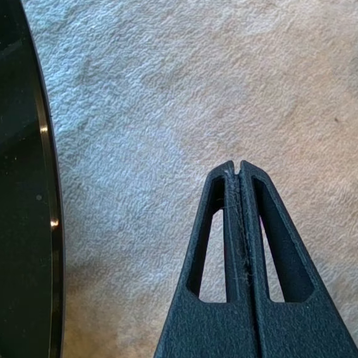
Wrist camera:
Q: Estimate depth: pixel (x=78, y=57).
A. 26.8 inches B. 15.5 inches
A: A
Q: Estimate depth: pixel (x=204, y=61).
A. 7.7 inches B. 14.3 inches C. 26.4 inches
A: C
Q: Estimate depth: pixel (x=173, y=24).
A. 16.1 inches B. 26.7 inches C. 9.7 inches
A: B
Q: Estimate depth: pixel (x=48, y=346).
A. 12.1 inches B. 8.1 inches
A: B
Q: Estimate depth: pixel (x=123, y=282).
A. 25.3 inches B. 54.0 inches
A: A
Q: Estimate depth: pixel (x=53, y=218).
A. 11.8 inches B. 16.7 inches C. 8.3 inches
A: C
